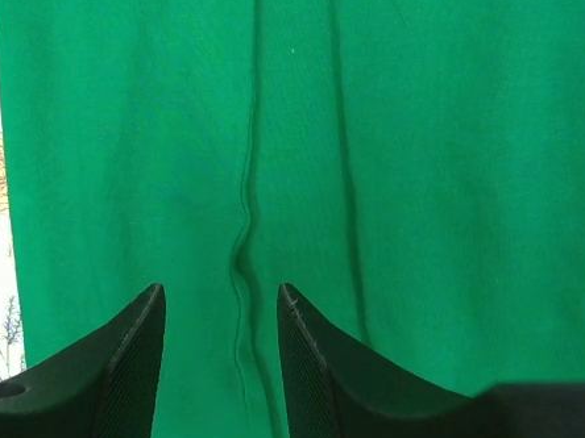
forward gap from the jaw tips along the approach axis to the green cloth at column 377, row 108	6.8 cm.
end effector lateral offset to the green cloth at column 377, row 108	Right 5.5 cm.
